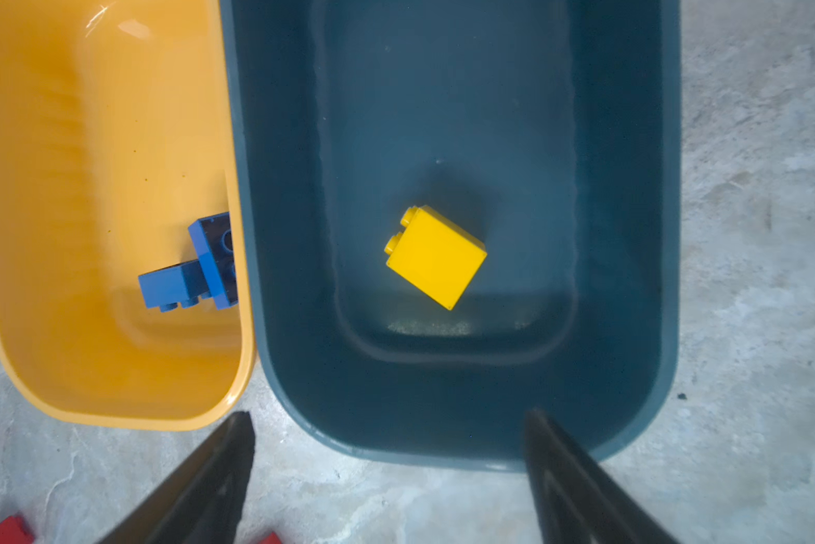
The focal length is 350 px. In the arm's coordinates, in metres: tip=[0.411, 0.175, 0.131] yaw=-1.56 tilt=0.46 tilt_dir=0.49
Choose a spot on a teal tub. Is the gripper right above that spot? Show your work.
Teal tub: at (282, 136)
Spot straight below the gripper: (428, 310)
Offset right in the image ≈ -0.068 m
Offset up in the image ≈ 0.089 m
Image right, in the arm's axes = (cos(yaw), sin(yaw)) = (cos(-1.56), sin(-1.56)) = (0.011, -1.000)
Image up, in the arm's axes = (-sin(yaw), cos(yaw)) = (1.000, 0.011)
Move = offset right * image right + offset up * image up = -0.068 * (0.011, -1.000) + 0.089 * (1.000, 0.011) = (0.088, 0.069) m
New position = tip + move = (0.411, 0.175) + (0.088, 0.069) = (0.499, 0.244) m
Distance to move = sqrt(0.088^2 + 0.069^2) = 0.112 m
Lined up (within 0.02 m)? 0.112 >= 0.02, so no
